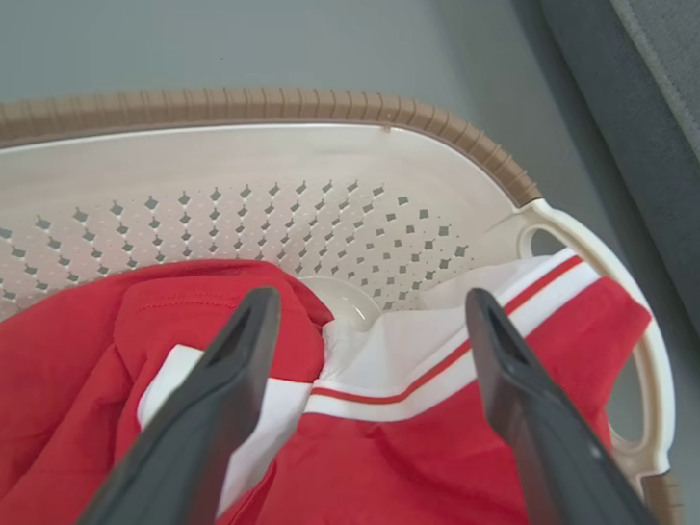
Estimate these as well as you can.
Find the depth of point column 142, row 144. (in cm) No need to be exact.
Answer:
The camera is 17 centimeters from point column 142, row 144.
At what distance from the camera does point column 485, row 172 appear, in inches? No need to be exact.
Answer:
8 inches.
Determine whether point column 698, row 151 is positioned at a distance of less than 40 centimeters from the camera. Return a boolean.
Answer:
True
